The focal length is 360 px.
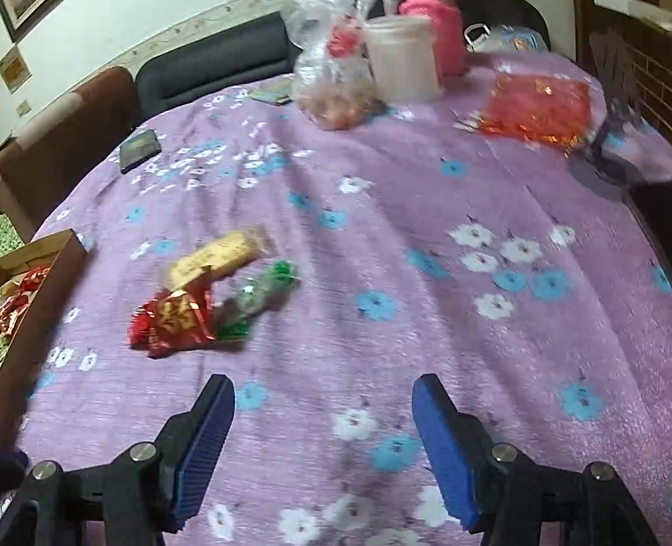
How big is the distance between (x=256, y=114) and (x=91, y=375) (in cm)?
42.4

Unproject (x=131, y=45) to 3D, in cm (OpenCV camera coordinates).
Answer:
(-108.2, -125.2, 141.7)

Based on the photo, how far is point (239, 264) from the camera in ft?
0.85

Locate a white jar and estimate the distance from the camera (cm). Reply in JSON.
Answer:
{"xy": [400, 55], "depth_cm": 34.5}

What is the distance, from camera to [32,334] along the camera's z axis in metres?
0.25

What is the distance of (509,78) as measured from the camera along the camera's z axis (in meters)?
0.38

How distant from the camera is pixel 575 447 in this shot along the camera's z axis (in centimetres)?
12.3

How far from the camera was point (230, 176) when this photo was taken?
1.178 feet

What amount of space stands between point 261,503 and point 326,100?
38.0cm

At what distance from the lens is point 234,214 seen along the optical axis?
1.012 ft

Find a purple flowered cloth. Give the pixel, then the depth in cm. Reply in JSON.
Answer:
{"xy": [386, 190], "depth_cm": 27.9}

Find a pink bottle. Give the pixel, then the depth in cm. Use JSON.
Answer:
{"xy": [440, 20], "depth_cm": 37.2}

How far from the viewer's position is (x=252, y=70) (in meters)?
1.33

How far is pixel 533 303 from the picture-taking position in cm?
18.2

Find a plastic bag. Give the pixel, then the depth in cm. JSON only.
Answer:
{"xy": [327, 55], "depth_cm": 34.7}

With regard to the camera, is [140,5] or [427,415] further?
[140,5]

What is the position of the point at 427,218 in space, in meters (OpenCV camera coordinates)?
(0.065, -0.039, 0.249)

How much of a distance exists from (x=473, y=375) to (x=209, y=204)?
0.916 feet

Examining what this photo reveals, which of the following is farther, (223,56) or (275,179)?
(223,56)

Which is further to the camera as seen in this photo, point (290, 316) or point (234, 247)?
point (234, 247)

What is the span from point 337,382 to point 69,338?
25.5 centimetres
